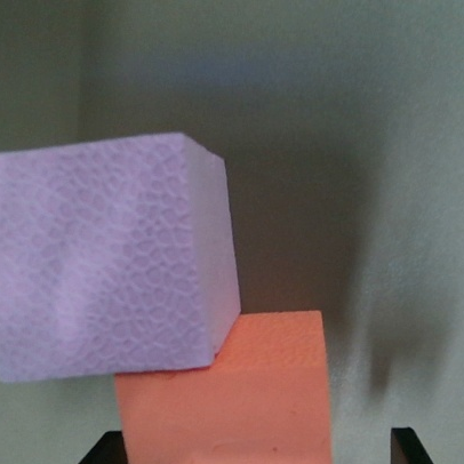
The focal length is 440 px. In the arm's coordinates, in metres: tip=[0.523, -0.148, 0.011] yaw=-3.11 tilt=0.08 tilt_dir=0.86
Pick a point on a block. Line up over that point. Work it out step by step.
Block: at (101, 252)
Where the gripper would land: (261, 437)
Gap right in the picture ≈ -0.031 m
Gap up in the picture ≈ 0.075 m
Picture right, in the arm's axes = (cos(yaw), sin(yaw)) = (cos(-3.11), sin(-3.11)) = (-1.000, -0.032)
Picture up, in the arm's axes = (-sin(yaw), cos(yaw)) = (0.032, -1.000)
Move = gap right × picture right + gap up × picture up = -0.031 × (-1.000, -0.032) + 0.075 × (0.032, -1.000) = (0.033, -0.074) m
Target = tip + move = (0.523, -0.148) + (0.033, -0.074) = (0.556, -0.222) m
Distance to move = √(0.033² + (-0.074)²) = 0.081 m
Lined up already (within 0.02 m)? 0.081 ≥ 0.02, so no
